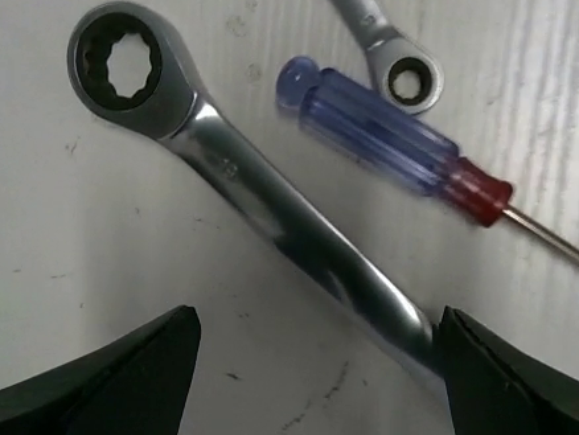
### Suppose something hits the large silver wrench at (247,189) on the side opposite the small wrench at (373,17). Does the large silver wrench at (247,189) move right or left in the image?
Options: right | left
right

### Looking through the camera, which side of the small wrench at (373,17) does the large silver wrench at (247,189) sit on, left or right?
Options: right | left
left

